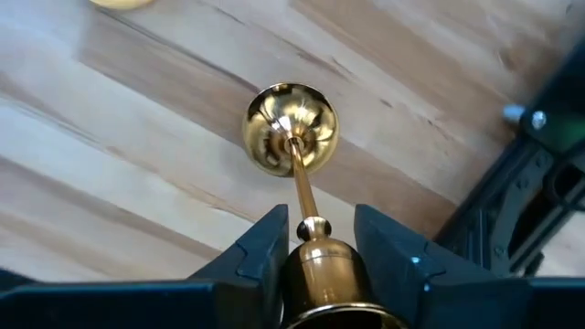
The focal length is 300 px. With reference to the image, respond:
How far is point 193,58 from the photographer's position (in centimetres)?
19.7

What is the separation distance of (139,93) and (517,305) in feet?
0.736

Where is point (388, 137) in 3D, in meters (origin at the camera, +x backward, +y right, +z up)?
(-0.226, 0.068, 0.020)

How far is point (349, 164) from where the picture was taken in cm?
23.1

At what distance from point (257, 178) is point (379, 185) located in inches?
3.84

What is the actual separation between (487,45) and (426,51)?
45 mm

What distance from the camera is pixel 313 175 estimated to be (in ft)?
0.759

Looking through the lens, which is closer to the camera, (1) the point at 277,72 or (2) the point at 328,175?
(1) the point at 277,72

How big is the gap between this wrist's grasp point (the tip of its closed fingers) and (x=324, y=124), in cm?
10.2

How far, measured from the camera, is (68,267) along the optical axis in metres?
0.242

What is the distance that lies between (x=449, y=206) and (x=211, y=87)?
212 mm

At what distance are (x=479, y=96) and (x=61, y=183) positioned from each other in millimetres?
319

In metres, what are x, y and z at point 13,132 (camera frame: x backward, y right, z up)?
(-0.204, -0.199, 0.022)

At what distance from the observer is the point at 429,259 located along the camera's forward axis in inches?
2.57

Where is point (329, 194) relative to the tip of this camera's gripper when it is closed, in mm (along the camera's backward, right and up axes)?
(-128, 14, -5)

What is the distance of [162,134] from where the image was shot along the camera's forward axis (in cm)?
21.2

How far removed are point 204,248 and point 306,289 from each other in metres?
0.194

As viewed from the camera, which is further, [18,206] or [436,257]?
[18,206]

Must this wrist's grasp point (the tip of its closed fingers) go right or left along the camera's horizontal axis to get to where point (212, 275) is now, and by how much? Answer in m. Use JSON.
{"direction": "left", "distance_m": 0.028}

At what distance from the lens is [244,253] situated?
0.068 metres

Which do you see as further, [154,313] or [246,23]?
[246,23]

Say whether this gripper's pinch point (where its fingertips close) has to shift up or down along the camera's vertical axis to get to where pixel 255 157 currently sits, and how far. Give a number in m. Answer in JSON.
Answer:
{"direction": "up", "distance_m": 0.023}

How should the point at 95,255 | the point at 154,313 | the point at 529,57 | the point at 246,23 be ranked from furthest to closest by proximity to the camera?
the point at 95,255 → the point at 529,57 → the point at 246,23 → the point at 154,313

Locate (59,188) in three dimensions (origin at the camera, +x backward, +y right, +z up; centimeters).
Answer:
(-22.0, -17.9, -1.8)

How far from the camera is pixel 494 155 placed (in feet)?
0.779

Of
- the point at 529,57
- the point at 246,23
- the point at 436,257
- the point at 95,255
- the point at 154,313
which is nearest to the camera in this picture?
the point at 154,313

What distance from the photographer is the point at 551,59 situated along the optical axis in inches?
8.48
